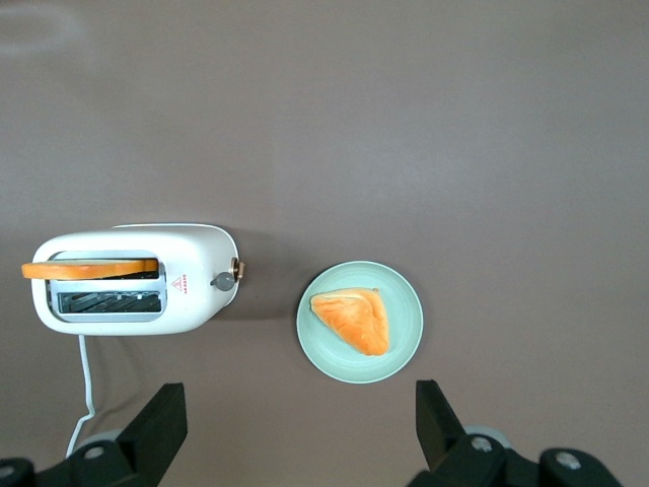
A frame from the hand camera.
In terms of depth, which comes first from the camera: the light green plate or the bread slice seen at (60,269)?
the bread slice
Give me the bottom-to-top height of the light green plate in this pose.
approx. 1.7 cm
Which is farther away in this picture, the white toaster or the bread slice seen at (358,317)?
the bread slice
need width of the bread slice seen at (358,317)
approx. 10.4 cm
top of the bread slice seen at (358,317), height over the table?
approx. 4.6 cm
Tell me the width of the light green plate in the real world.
approx. 20.0 cm
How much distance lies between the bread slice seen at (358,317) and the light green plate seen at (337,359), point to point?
approx. 9.5 cm
